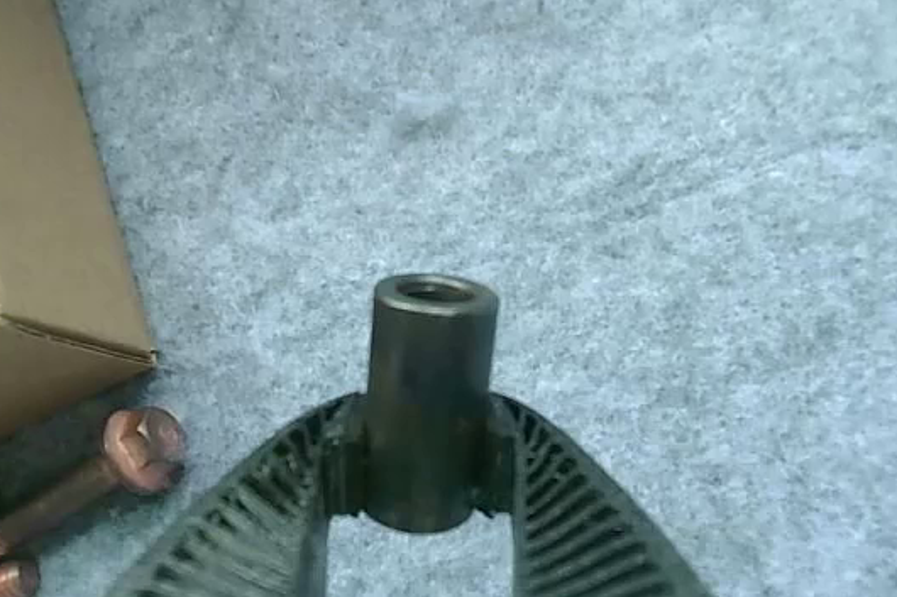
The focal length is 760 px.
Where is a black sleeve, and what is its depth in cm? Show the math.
Position in the image: (434, 388)
Opposite edges: (416, 532), (437, 274)
Apparent span = √((437 − 416)² + (532 − 274)²) = 259 px
True span ≈ 3.7 cm
Distance from the camera = focal length × true span / apparent span = 760 × 3.7 / 259 = 10.9 cm
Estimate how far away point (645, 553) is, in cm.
8.9
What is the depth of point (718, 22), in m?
0.18
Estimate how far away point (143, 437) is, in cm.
16.7
